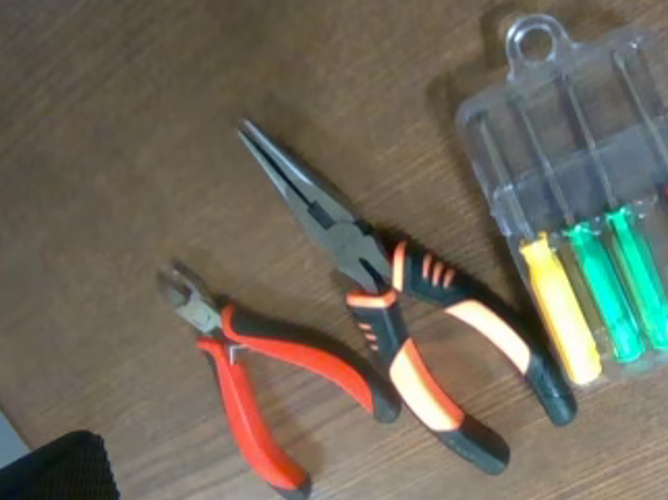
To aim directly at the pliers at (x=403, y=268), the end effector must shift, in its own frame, down.
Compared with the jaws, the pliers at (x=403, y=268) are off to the left.
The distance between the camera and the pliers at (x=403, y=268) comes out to 0.251 m.
